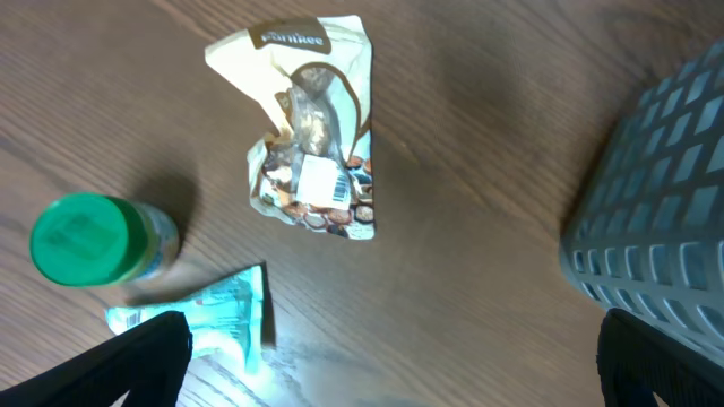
what depth is the surface at (102, 20) at
(Unit: metres) Use a full sentence. The camera sees the surface at (102, 20) at a depth of 0.360 m.
Which is nearest the camera out of the surface at (701, 208) and the surface at (158, 351)? Use a full sentence. Of the surface at (701, 208) and the surface at (158, 351), the shallower in depth is the surface at (158, 351).
Tell me which of the surface at (618, 61) and the surface at (113, 391) is more distant from the lens. Use a full sentence. Comparing the surface at (618, 61) with the surface at (113, 391), the object at greater depth is the surface at (618, 61).
Which sits closer to the camera, the surface at (167, 367) or the surface at (465, 244), in this frame? Use a full sentence. For the surface at (167, 367) versus the surface at (465, 244), closer to the camera is the surface at (167, 367).
How far do you reckon the surface at (618, 61) is from the surface at (465, 244), in metres? Use a full sentence. The Euclidean distance from the surface at (618, 61) to the surface at (465, 244) measures 0.258 m.
